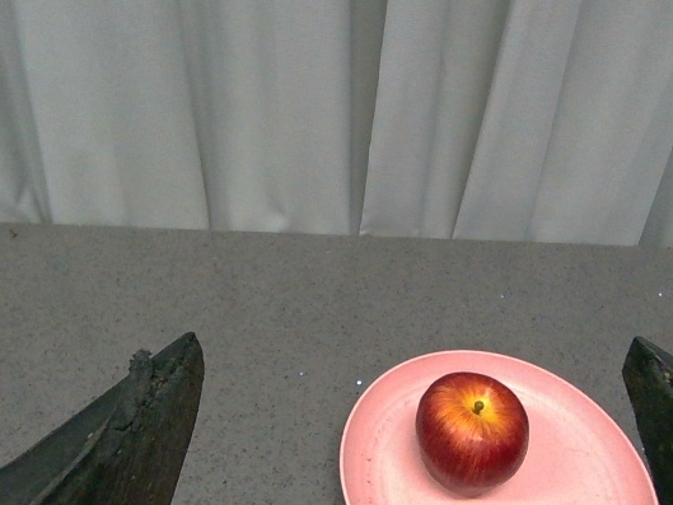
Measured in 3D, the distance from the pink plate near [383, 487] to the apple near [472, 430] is 84 millimeters.
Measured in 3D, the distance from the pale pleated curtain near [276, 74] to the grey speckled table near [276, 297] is 250 millimeters.
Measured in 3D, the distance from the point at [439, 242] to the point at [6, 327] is 501 millimeters.
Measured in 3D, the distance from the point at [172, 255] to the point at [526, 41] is 475 millimeters.
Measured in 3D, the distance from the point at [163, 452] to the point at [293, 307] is 472 millimeters.
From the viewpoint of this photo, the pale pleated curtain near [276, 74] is 578 millimeters away.
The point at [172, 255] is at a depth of 631 millimeters.
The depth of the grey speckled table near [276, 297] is 569 millimeters.
